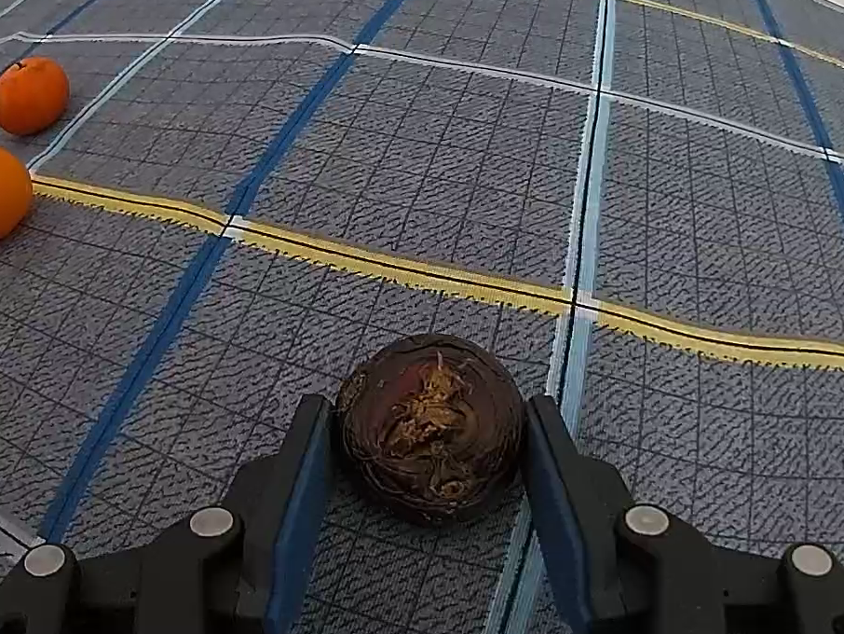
What does the dark brown wrinkled fruit @ x=430, y=414 measure across? In centimetres, please.
3.5 cm

Range to the dark brown wrinkled fruit @ x=430, y=414? In centimetres, please.
10.0 cm

